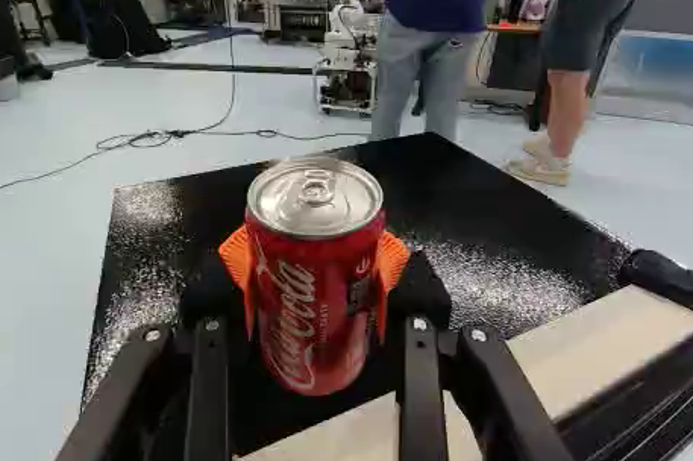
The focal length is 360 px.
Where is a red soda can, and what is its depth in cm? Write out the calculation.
Location: (319, 319)
Opposite edges: (253, 276), (373, 276)
Apparent span = 373 − 253 = 120 px
Real span ≈ 4.9 cm
Depth = focal length × real span ÷ apparent span = 360 × 4.9 ÷ 120 = 14.7 cm
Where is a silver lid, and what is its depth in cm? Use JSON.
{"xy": [316, 199], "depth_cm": 14.4}
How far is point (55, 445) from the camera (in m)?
0.880
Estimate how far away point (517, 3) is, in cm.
308.8
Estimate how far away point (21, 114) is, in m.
2.961
